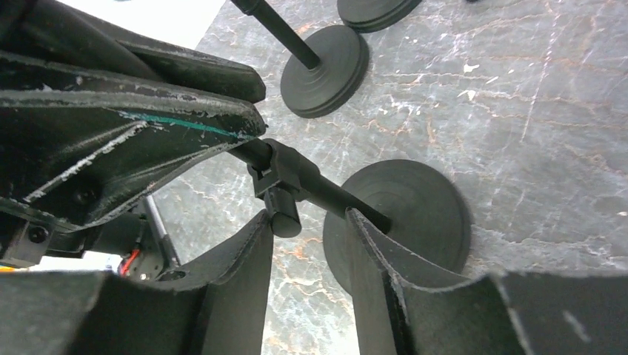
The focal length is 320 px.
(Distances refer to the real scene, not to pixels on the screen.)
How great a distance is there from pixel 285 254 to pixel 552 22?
0.28 meters

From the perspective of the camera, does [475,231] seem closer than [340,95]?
Yes

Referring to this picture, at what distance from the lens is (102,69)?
89mm

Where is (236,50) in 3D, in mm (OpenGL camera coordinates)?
(-118, 200, -498)

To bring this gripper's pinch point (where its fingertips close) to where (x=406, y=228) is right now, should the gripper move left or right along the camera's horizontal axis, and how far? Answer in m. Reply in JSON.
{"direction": "right", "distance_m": 0.069}

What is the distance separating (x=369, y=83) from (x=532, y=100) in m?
0.14

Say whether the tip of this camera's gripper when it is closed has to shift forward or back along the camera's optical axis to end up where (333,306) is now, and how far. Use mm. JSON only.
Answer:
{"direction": "forward", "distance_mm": 111}

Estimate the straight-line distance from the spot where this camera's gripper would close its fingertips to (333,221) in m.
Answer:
0.13

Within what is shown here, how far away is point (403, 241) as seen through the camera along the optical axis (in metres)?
0.23

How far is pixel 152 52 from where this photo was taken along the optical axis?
10.0 centimetres

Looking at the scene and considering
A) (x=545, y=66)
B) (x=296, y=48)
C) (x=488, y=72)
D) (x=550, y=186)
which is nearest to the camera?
(x=550, y=186)

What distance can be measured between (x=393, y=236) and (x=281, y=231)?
123 millimetres

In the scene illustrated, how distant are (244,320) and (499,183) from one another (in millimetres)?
201

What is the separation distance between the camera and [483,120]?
237 mm

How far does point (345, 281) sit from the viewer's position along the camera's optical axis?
9.84 inches

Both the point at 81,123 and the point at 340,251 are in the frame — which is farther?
the point at 340,251

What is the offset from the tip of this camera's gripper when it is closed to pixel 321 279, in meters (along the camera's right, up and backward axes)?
(0.009, -0.071, -0.126)

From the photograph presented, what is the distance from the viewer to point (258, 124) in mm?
108

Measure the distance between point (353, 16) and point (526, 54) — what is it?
174 mm

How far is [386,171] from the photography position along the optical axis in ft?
0.82

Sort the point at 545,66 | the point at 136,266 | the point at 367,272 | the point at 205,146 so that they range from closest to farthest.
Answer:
the point at 367,272
the point at 205,146
the point at 545,66
the point at 136,266

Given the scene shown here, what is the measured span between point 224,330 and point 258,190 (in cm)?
8.1

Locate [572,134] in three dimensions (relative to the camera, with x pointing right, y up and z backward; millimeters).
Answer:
(165, 28, -201)

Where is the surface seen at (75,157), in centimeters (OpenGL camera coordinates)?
(-7.6, 0.7, -10.2)

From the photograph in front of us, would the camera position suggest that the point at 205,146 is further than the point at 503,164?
No

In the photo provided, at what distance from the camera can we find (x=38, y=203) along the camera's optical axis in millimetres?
105

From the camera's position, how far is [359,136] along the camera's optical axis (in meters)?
0.30
